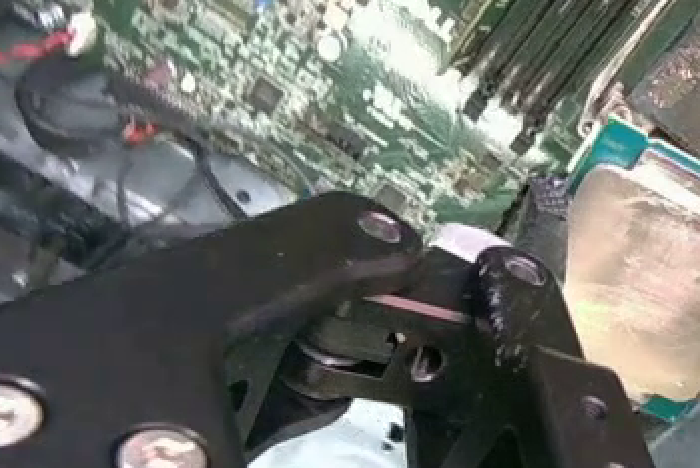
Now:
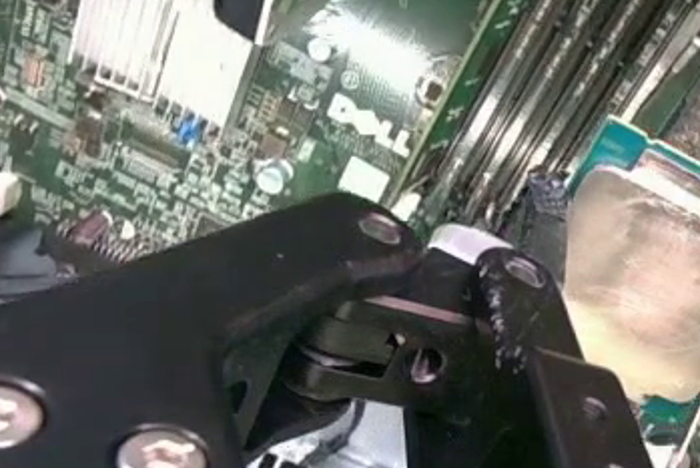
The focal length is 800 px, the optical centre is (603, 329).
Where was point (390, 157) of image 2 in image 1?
[434, 41]
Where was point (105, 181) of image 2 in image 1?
[176, 34]
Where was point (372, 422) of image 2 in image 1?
hidden
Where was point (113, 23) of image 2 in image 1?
out of view
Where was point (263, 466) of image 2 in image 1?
hidden
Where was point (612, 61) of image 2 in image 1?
out of view
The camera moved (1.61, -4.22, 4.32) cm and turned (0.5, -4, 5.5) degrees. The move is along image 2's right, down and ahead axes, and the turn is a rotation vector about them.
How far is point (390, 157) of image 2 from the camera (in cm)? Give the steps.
Same point in image 1: (434, 41)
Lens distortion: small
With the camera's turn undone = (434, 41) rotated by (-0.5, 4, -5.5) degrees = (466, 67)
Parallax in y = 67 - 157 = -90 px
Pixels from centre = 67 - 329 = -262 px
Depth = (focal length × move down - pixels from centre × move ahead) / parallax = (800 × (-4.22) - (-262) × 4.32) / (-90) = (-3376 - (-1131.84)) / (-90) = -2244.16 / (-90) = 24.9 cm
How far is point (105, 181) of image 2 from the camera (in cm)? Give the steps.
Same point in image 1: (176, 34)
Lens distortion: too large to triangulate
Depth ≈ 25.1 cm
